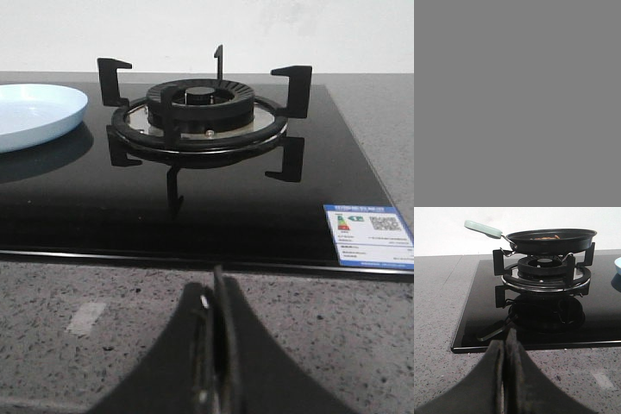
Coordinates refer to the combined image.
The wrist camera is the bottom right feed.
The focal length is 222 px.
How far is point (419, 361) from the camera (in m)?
0.24
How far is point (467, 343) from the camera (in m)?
0.26
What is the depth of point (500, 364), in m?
0.10
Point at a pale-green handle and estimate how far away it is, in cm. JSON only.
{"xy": [482, 228], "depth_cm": 36.2}
